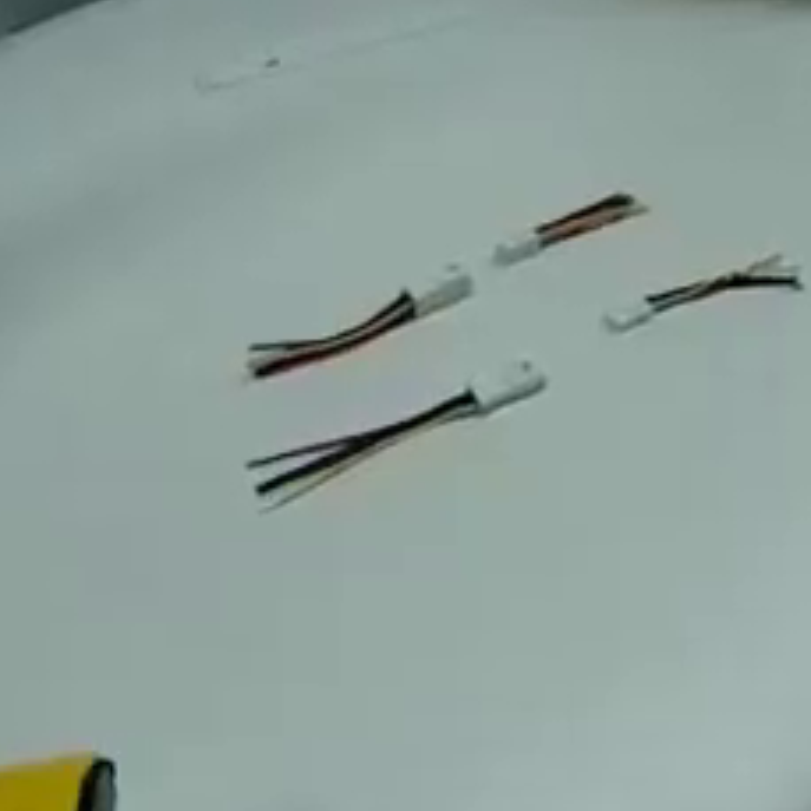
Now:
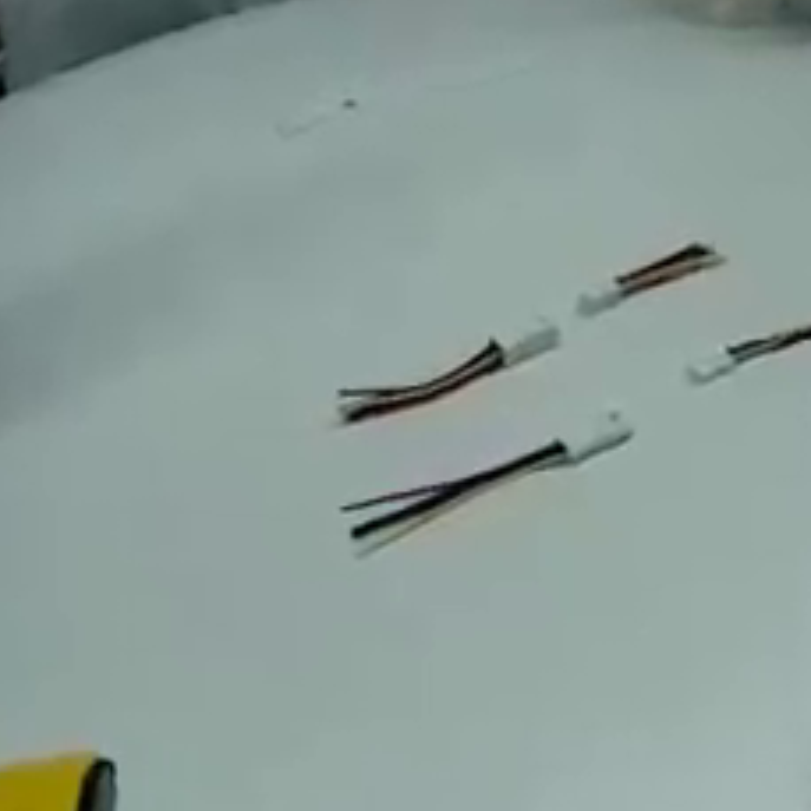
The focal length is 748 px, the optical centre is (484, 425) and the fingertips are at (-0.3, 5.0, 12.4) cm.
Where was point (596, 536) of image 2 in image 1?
[511, 489]
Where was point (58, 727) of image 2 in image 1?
out of view
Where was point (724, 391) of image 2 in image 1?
[642, 339]
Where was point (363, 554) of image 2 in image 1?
[269, 509]
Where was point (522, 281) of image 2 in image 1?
[440, 233]
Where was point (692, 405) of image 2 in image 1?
[609, 353]
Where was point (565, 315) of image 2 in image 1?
[479, 264]
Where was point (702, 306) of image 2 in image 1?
[621, 254]
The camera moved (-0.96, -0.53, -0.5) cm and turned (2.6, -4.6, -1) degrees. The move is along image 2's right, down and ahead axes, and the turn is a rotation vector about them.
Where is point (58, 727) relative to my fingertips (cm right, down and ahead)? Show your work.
Match in image 1: out of view, so can't triangulate
Depth by eye ≈ 18.9 cm
Right of the camera ≈ -13.1 cm
Down from the camera ≈ 9.3 cm
From the fingertips = (right, down, depth) - fingertips = (-13.1, 9.3, 18.9) - (-0.3, 5.0, 12.4) = (-12.8, 4.3, 6.5) cm
Would closing now pinch that exact spot? no
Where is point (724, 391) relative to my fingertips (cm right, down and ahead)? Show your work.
Match in image 1: (642, 339)
Lens distortion: too large to triangulate
Depth by eye ≈ 27.4 cm
Right of the camera ≈ 9.1 cm
Down from the camera ≈ -1.3 cm
From the fingertips = (right, down, depth) - fingertips = (9.1, -1.3, 27.4) - (-0.3, 5.0, 12.4) = (9.4, -6.3, 15.0) cm
Would closing now pinch that exact spot? no
